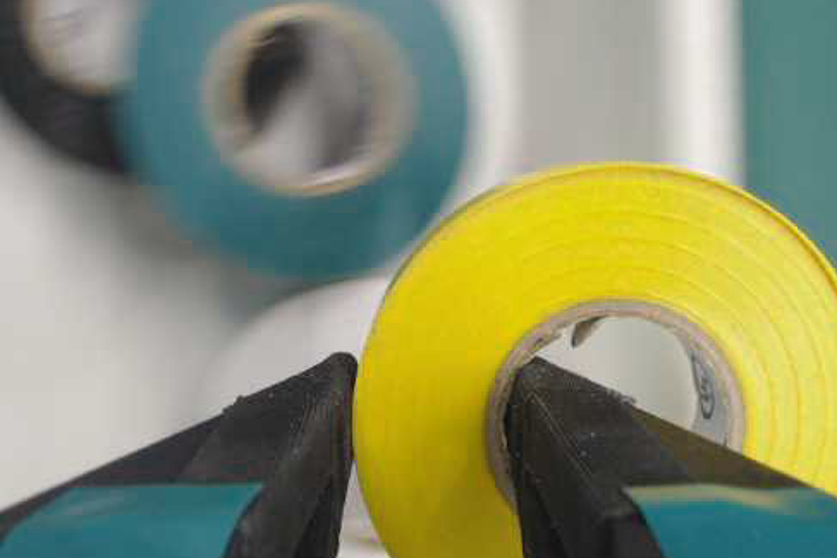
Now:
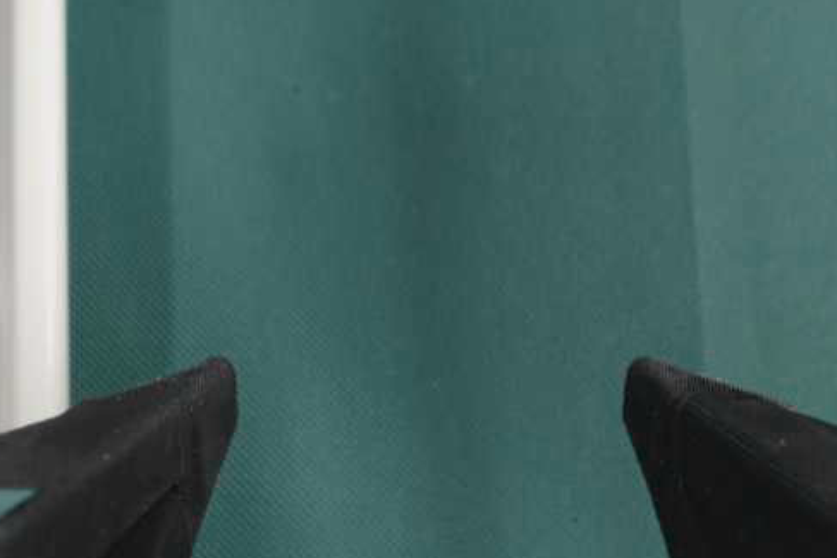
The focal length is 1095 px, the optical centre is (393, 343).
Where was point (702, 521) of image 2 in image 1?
on the gripper
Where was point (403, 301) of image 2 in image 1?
out of view
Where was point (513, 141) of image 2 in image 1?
out of view
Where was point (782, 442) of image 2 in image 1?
on the gripper
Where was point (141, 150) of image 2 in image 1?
hidden
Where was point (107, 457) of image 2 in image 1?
on the gripper
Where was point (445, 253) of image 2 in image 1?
out of view
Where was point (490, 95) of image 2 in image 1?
out of view
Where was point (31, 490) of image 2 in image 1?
on the gripper
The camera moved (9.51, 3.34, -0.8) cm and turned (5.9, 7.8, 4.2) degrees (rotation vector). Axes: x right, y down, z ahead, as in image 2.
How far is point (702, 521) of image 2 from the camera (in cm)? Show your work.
Same point in image 1: it moves with the camera, so can't triangulate
Depth by eye ≈ 13.9 cm
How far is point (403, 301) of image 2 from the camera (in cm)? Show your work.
Same point in image 1: out of view, so can't triangulate
Depth by eye ≈ 24.5 cm
